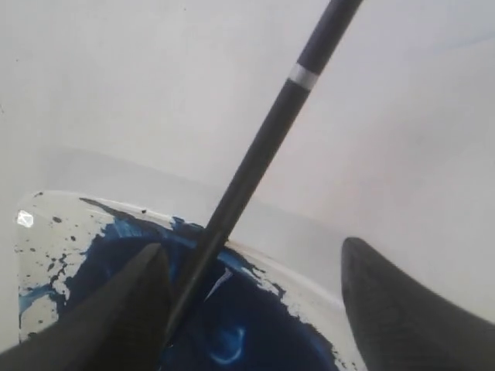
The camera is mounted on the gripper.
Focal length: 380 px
> Report the depth value at the black shaft located at x=337, y=15. In cm, please. Format: JSON
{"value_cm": 15.8}
> How far left or right should I steer the arm to line up with the black shaft located at x=337, y=15 (cm)? Format: JSON Count right as positive.
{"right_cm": 3.7}
> on the wrist cam picture how far up or down is the black shaft located at x=337, y=15 from where the fingers aim
In cm, please. Format: JSON Use signs: + is down.
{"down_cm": -7.8}
